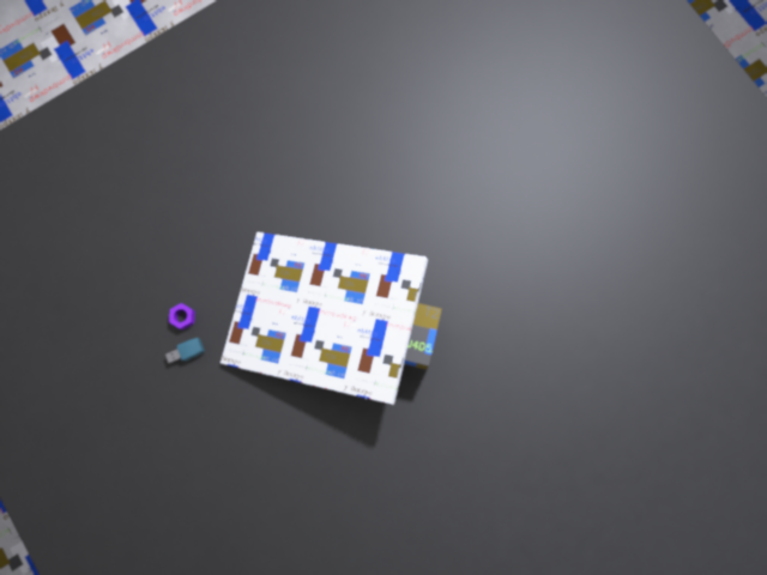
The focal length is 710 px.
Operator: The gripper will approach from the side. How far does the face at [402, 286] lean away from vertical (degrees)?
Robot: Roughly 72 deg.
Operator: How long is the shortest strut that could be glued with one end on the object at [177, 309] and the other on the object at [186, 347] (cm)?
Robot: Roughly 1.3 centimetres.
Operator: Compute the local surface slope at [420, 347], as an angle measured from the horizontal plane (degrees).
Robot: Roughly 0 deg.
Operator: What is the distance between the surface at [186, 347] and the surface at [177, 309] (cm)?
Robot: Roughly 3.5 centimetres.
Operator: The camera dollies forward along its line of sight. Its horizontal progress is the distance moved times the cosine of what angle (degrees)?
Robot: Roughly 79 deg.
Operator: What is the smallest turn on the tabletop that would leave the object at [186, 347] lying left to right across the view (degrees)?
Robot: Roughly 24 deg.
